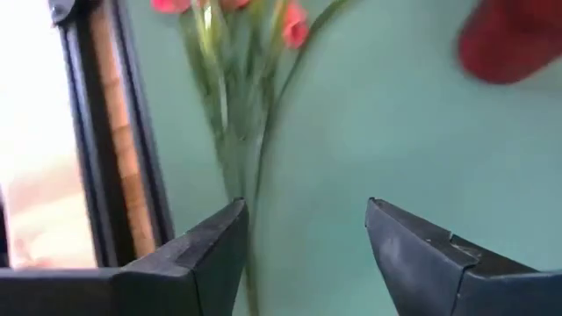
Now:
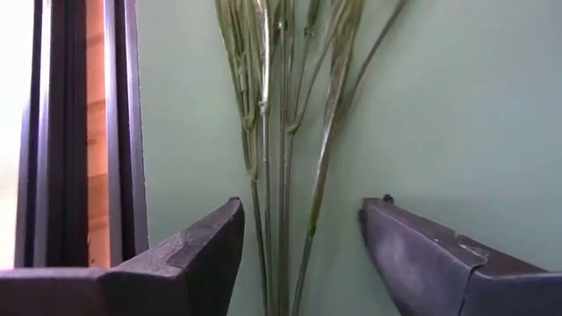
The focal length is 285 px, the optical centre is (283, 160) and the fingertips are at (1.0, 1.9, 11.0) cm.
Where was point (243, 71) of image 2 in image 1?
[210, 106]
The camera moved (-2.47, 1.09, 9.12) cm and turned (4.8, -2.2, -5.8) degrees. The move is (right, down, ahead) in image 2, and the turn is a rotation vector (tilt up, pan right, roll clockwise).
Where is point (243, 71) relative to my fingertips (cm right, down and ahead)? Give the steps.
Same point in image 1: (210, 106)
Lens distortion: small
Corrected for the turn = (210, 106) rotated by (-4.8, 2.2, 5.8) degrees = (227, 124)
Disparity in y = 124 - 71 = 53 px
Pixels from centre = 124 - 160 = -36 px
Depth = (focal length * move down - pixels from centre * move ahead) / disparity = (285 * 1.09 - (-36) * 9.12) / 53 = (310.65 - (-328.32)) / 53 = 638.97 / 53 = 12.1 cm
Right of the camera = (x - centre x) * depth / focal length = (243 - 283) * 12.1 / 285 = -1.7 cm
Down from the camera = (y - centre y) * depth / focal length = (71 - 160) * 12.1 / 285 = -3.8 cm
From the fingertips = (right, down, depth) - fingertips = (-1.7, -3.8, 12.1) - (1.0, 1.9, 11.0) = (-2.7, -5.7, 1.1) cm
Between the fingers? no
